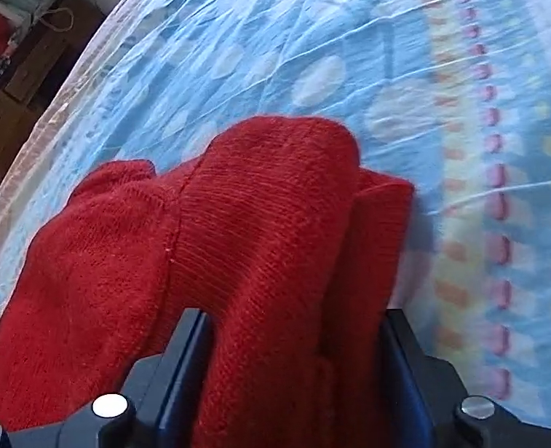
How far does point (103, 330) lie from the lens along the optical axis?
126mm

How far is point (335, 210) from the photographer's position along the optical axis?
11.3 centimetres

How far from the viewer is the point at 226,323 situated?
0.345ft

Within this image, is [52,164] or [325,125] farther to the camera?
[52,164]

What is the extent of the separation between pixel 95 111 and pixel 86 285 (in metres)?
0.399

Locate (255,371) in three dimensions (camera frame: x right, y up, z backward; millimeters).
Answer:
(-5, -32, -94)

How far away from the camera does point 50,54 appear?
1868 millimetres

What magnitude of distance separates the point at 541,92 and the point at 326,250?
0.083 m

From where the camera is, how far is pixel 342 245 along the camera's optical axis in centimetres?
11.7

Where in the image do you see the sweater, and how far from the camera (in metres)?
[213,286], 0.115 metres

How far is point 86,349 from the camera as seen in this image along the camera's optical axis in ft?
0.427

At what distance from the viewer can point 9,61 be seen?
1.679m

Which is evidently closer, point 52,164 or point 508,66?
point 508,66

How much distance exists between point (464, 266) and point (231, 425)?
0.071 meters

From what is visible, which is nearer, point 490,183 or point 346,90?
point 490,183

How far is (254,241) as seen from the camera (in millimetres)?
114

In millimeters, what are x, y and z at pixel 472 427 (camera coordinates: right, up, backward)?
(35, -37, -69)

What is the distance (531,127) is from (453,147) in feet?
0.085
